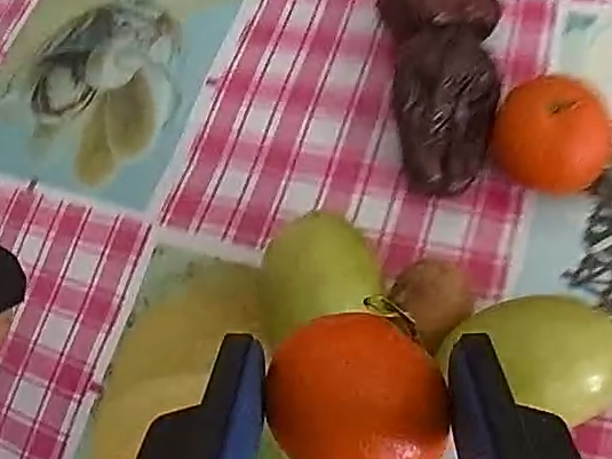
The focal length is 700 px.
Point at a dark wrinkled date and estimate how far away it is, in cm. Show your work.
Location: (444, 87)
Endpoints: (446, 28), (446, 194)
Size in pixels = 194 - 28 = 166 px
True size ≈ 5.5 cm
Distance from the camera = focal length * true size / size in pixels = 700 * 5.5 / 166 = 23.2 cm
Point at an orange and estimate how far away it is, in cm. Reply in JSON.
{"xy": [355, 402], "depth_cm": 11.6}
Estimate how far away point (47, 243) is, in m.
0.250
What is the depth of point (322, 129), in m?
0.254
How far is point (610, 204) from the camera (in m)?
0.223
